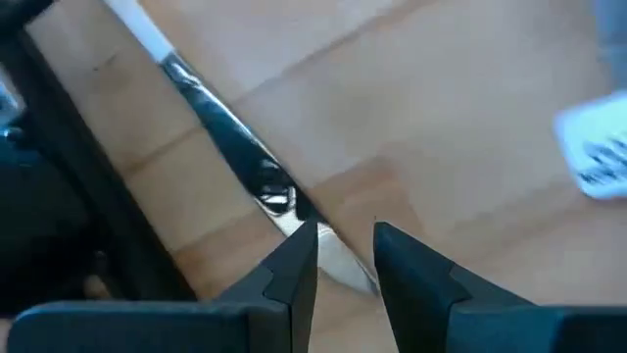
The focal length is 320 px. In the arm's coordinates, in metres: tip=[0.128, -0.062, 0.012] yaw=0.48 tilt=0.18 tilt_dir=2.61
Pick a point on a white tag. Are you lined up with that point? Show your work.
White tag: at (591, 126)
Going straight down, the gripper lands at: (346, 211)
Gap right in the image ≈ 0.091 m
Gap up in the image ≈ 0.036 m
Image right, in the arm's axes = (cos(yaw), sin(yaw)) = (cos(0.48), sin(0.48)) = (0.887, 0.462)
Image up, in the arm's axes = (-sin(yaw), cos(yaw)) = (-0.462, 0.887)
Move = gap right × image right + gap up × image up = 0.091 × (0.887, 0.462) + 0.036 × (-0.462, 0.887) = (0.064, 0.074) m
Target = tip + move = (0.128, -0.062) + (0.064, 0.074) = (0.192, 0.012) m
Length of the move = √(0.064² + 0.074²) = 0.098 m
Lined up (within 0.02 m)? 0.098 ≥ 0.02, so no
